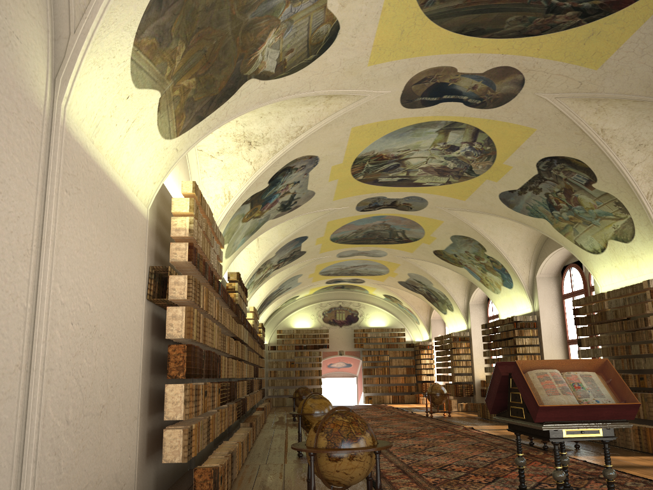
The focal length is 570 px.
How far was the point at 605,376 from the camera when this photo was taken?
7.13 metres

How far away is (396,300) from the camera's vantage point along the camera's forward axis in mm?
36794

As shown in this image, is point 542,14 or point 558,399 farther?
point 542,14

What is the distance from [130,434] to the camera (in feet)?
23.0

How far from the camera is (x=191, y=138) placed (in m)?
8.39

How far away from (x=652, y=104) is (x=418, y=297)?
2512 centimetres

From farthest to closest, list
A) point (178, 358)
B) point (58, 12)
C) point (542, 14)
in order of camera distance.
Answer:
point (542, 14) → point (178, 358) → point (58, 12)

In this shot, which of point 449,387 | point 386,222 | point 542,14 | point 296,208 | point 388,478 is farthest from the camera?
point 449,387

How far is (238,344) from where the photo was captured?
16205 millimetres

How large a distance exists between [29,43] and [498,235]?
17.8m

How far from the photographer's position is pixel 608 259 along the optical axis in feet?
51.1

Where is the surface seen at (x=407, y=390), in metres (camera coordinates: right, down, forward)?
(5.24, 8.63, 36.47)

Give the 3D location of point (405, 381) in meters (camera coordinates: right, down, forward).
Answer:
(5.09, 8.07, 36.56)

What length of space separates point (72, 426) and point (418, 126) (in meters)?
10.3

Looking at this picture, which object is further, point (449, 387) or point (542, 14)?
point (449, 387)

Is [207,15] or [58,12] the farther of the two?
[207,15]

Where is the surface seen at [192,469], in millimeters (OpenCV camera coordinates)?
(-2760, 4397, 11679)

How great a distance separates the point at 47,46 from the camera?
191 inches

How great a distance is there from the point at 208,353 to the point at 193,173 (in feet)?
13.6

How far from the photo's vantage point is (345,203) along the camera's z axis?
727 inches

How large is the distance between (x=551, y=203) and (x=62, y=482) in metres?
14.3

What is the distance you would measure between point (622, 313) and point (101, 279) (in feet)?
41.2

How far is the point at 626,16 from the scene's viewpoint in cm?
892
